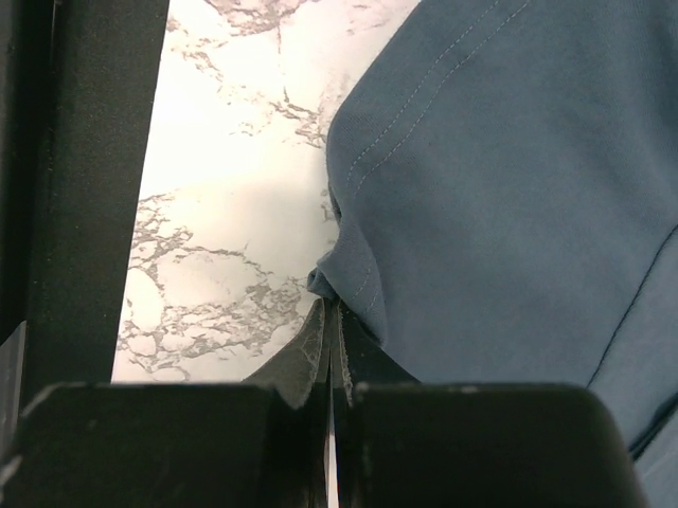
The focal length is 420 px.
Of the point at (247, 97) and the point at (474, 207), nearest the camera position is the point at (247, 97).
The camera sees the point at (122, 23) at a depth of 0.110 metres.
The distance separating the point at (247, 97) and the point at (172, 471) is roughly 0.112 metres.
